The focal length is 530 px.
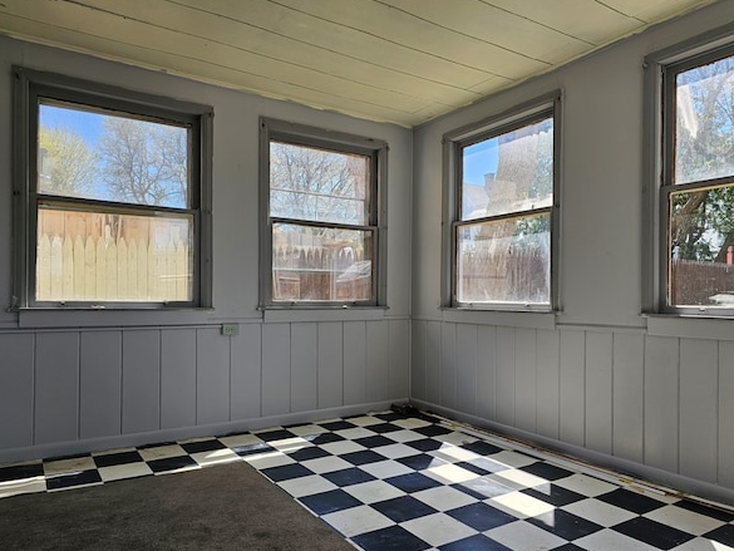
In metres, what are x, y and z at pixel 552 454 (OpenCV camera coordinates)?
(1.20, 1.16, 3.39)

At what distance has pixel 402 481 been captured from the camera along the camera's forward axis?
297cm

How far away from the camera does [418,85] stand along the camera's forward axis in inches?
153

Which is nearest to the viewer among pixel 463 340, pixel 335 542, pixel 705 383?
pixel 335 542

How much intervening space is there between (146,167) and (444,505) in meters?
2.91

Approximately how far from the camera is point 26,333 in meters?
3.21

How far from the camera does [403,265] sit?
15.8 feet

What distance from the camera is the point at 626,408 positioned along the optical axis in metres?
3.08

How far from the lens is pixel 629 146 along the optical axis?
10.3 ft

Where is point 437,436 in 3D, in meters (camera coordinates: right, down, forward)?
(0.52, 1.19, 3.88)

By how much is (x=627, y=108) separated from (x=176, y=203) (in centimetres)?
303

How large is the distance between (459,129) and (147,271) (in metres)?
2.66

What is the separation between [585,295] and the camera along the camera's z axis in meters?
3.35

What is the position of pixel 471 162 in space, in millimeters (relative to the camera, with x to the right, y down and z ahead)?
(866, -937, 4398)

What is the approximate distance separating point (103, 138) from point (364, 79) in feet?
5.99

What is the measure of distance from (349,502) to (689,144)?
2647mm

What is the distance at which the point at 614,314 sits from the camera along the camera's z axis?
10.4ft

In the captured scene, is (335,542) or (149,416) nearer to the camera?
(335,542)

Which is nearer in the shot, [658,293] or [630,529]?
[630,529]

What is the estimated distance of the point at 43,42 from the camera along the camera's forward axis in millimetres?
3270

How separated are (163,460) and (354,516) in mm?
1442

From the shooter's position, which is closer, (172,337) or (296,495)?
(296,495)

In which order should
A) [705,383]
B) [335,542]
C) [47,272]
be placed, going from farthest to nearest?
[47,272]
[705,383]
[335,542]
